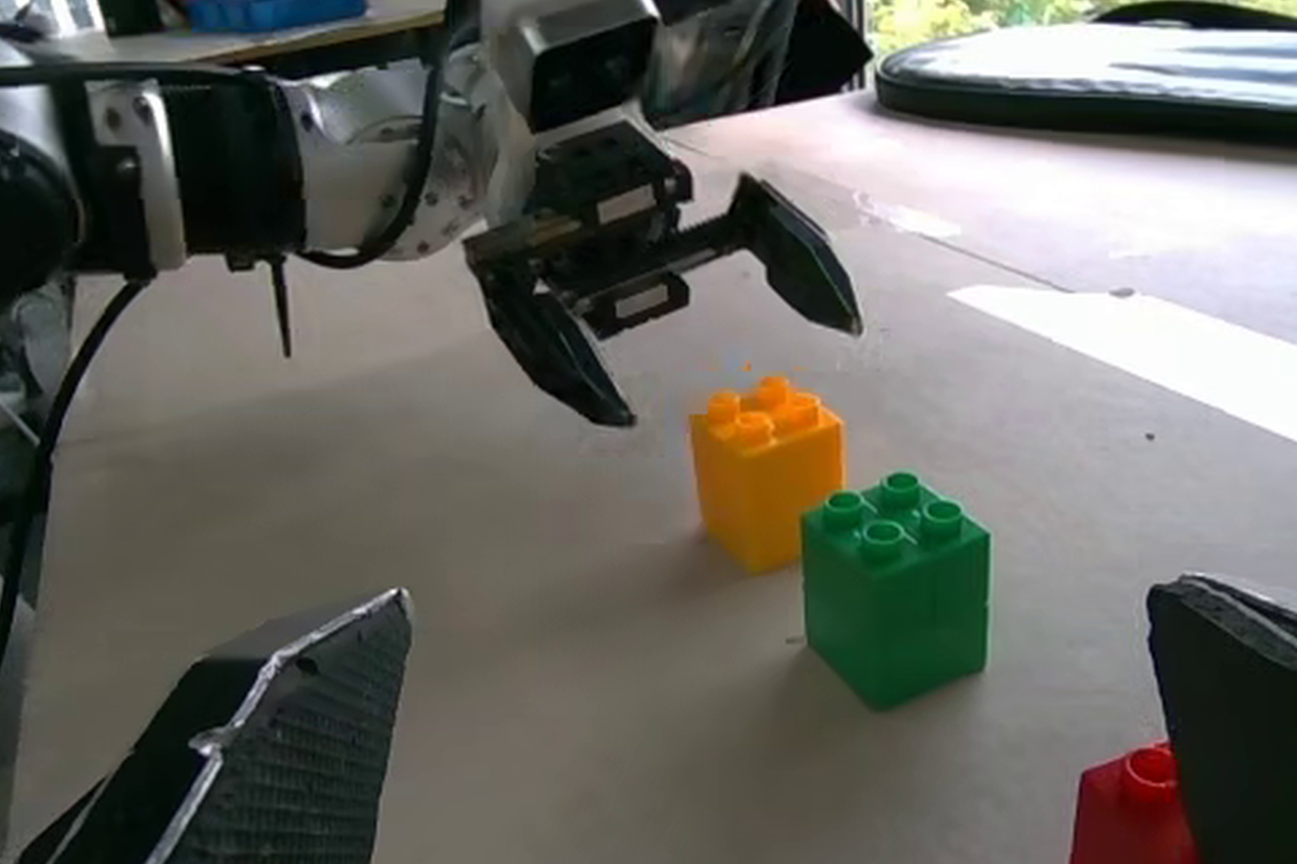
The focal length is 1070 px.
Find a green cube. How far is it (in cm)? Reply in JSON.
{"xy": [897, 561], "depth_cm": 23.1}
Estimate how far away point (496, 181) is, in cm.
34.6
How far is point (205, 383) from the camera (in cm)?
45.9
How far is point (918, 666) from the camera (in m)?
0.24
